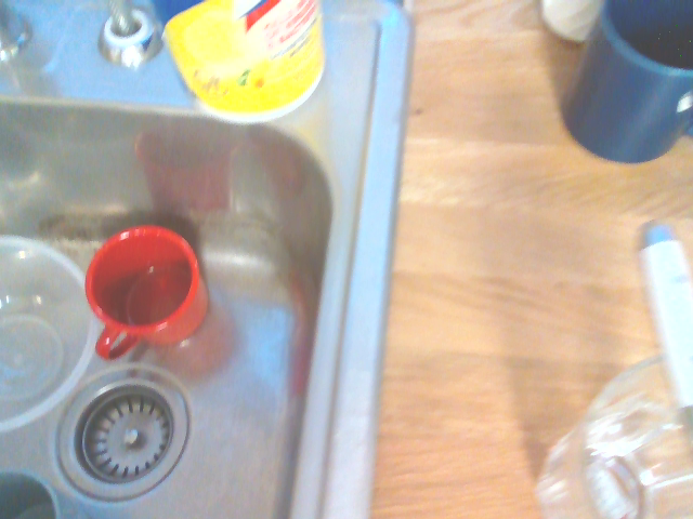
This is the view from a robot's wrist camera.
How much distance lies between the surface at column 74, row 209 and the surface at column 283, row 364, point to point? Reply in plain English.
The distance separating the surface at column 74, row 209 and the surface at column 283, row 364 is roughly 23.6 cm.

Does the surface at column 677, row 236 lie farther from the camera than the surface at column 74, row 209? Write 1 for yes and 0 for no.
0

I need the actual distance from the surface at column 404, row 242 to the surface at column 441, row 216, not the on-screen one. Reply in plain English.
A string stretched from the surface at column 404, row 242 to the surface at column 441, row 216 would measure 3.1 cm.

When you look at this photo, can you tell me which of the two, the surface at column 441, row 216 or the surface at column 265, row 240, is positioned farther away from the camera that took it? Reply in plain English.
Comparing the surface at column 265, row 240 and the surface at column 441, row 216, the more distant object is the surface at column 265, row 240.

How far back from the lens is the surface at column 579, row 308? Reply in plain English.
The estimated depth of the surface at column 579, row 308 from the camera is 40.1 cm.

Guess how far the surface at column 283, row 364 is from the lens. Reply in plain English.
In camera coordinates, the surface at column 283, row 364 has a depth of 58.7 cm.

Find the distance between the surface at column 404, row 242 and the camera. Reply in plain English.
Measured from the camera, the surface at column 404, row 242 is 42.2 cm away.

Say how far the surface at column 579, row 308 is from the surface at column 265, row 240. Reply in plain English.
The direct distance between the surface at column 579, row 308 and the surface at column 265, row 240 works out to 29.5 cm.

